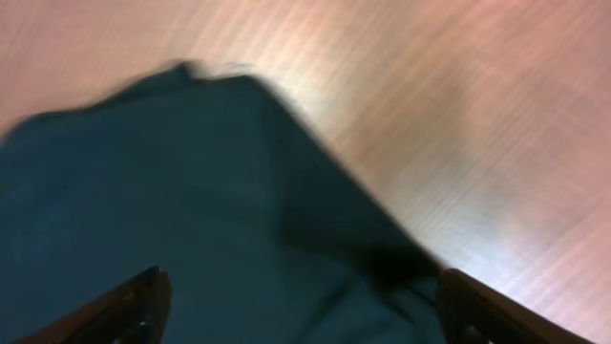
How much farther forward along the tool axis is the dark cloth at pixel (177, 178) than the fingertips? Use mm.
131 millimetres
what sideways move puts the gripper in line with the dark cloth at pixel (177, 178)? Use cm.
Left by 9.3 centimetres
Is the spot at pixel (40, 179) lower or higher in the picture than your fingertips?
Higher
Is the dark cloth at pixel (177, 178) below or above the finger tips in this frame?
Above
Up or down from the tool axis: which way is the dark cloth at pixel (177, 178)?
Down
